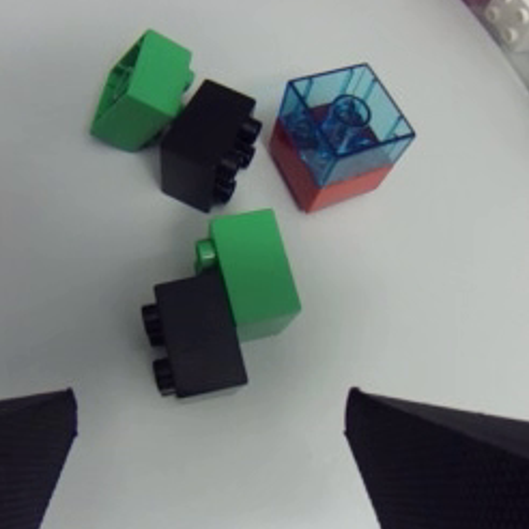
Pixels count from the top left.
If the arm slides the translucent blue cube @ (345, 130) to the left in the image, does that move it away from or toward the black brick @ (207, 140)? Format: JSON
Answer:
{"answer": "toward"}
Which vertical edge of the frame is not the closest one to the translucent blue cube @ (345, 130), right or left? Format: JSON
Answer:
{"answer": "left"}
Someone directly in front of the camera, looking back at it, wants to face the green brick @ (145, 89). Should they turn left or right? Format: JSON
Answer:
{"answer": "right"}
